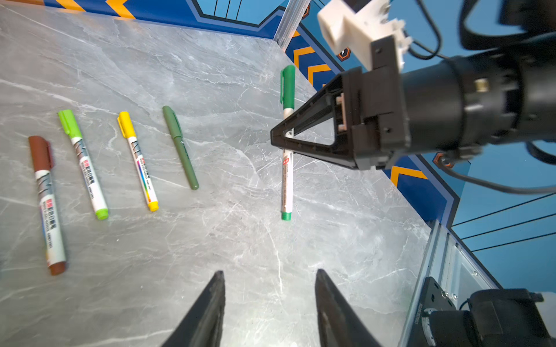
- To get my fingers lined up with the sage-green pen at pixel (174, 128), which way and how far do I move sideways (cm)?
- It's 14.5cm to the left.
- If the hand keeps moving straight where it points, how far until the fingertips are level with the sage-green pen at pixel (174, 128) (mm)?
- 225mm from the fingertips.
